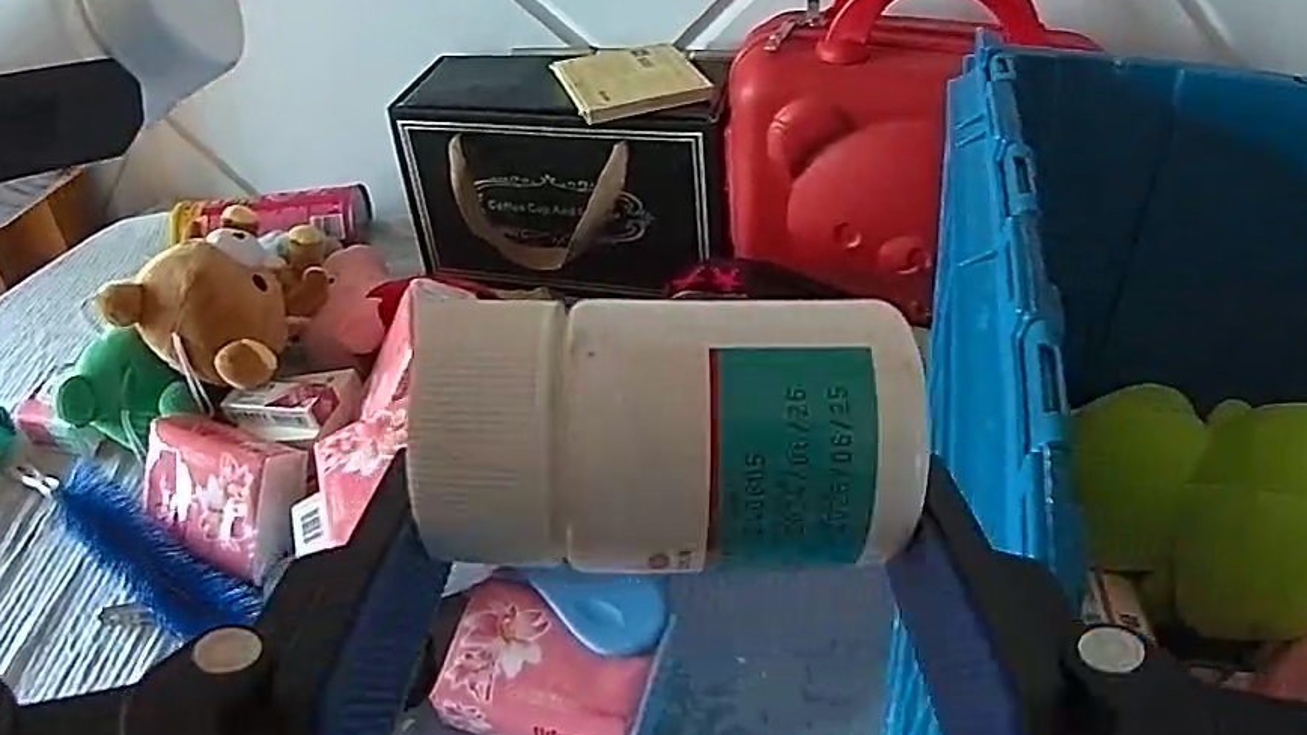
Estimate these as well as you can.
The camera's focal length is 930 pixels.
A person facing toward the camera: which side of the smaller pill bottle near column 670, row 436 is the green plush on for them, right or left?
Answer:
Left.
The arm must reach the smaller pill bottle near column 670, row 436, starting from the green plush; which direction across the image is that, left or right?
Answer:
Left.
